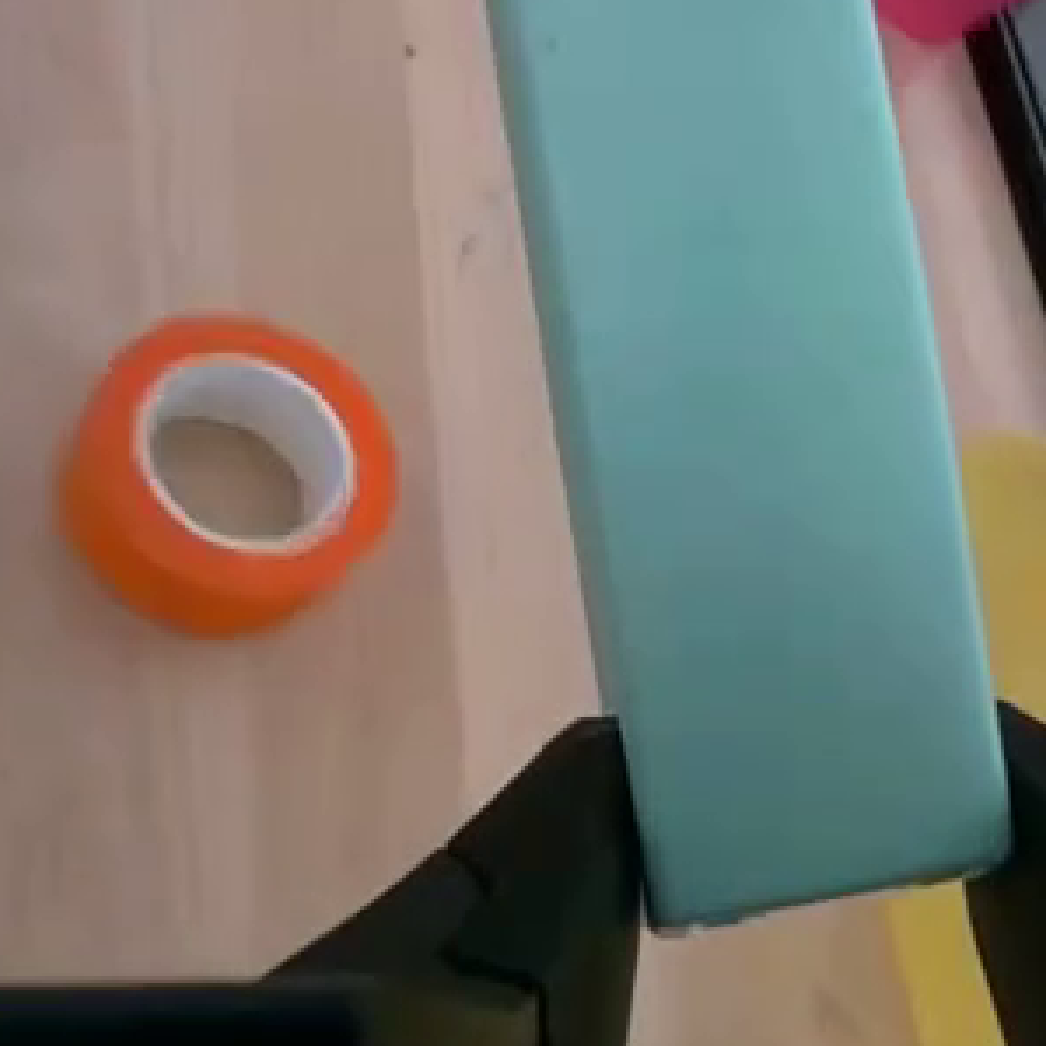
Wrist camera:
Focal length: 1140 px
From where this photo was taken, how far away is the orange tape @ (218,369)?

Approx. 22.9cm

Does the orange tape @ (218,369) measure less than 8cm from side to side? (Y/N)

Y

